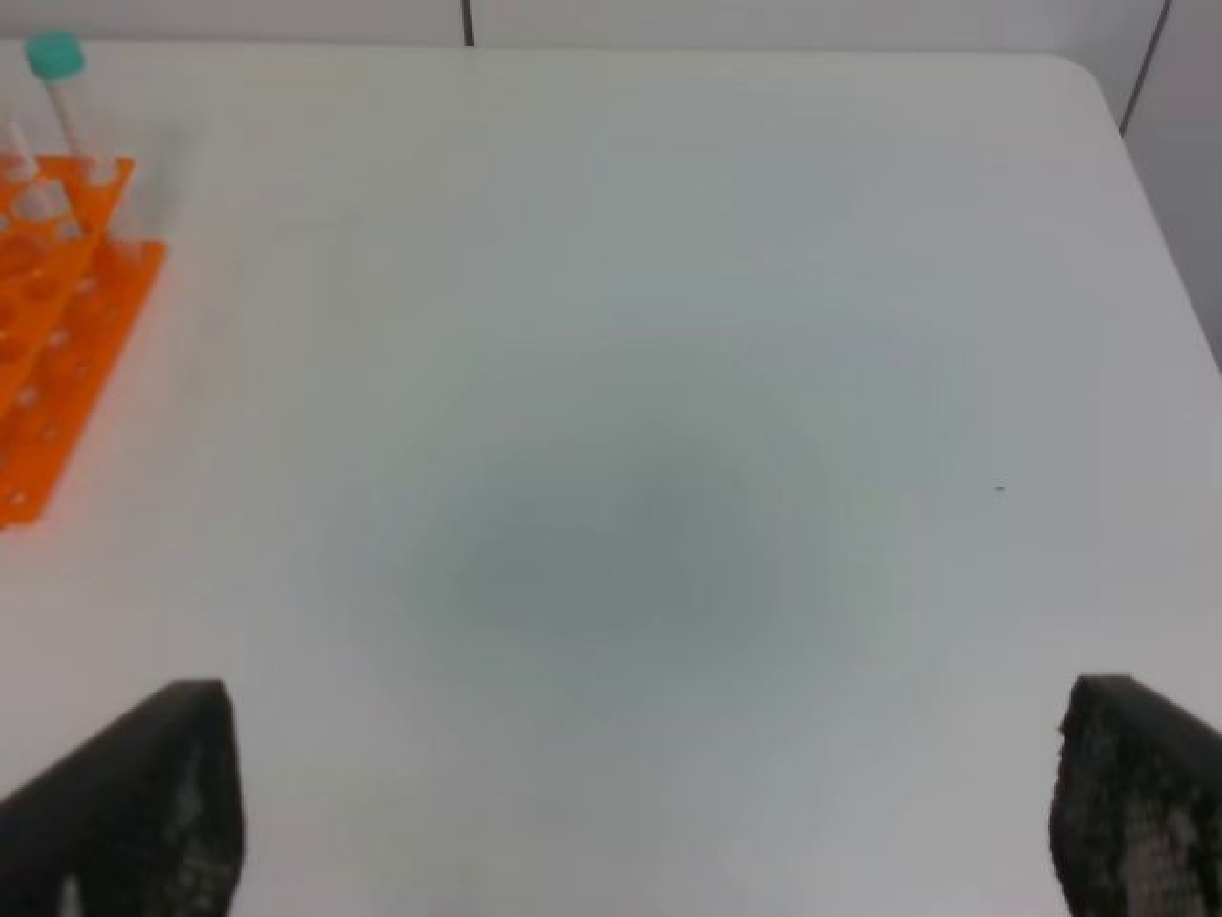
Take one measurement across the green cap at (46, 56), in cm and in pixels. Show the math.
True size ≈ 2.0 cm
Edge pixels: (27, 60), (81, 50)
Size in the image = √((81 - 27)² + (60 - 50)²) = 55 px
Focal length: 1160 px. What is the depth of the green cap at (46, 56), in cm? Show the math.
Distance from the camera = focal length × true size / size in the image = 1160 × 2.0 / 55 = 42.2 cm
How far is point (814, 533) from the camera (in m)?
0.424
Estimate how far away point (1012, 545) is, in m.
0.421
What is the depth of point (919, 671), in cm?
38.4
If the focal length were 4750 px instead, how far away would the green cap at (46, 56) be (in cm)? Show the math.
Distance from the camera = focal length × true size / size in the image = 4750 × 2.0 / 55 = 172.7 cm
